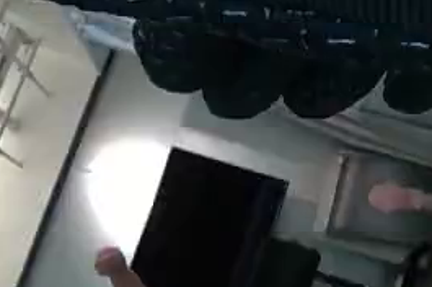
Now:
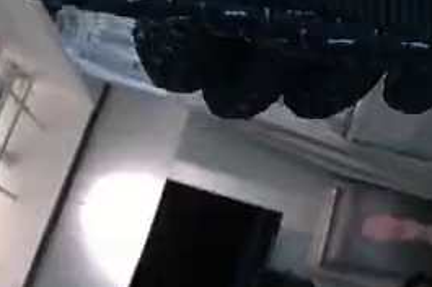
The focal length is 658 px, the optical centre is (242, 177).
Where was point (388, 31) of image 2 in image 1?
on the gripper
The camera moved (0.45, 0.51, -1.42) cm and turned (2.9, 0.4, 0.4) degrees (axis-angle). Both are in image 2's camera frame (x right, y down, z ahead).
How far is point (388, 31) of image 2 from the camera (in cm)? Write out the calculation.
Same point in image 1: it moves with the camera, so can't triangulate
Estimated depth ≈ 10.5 cm
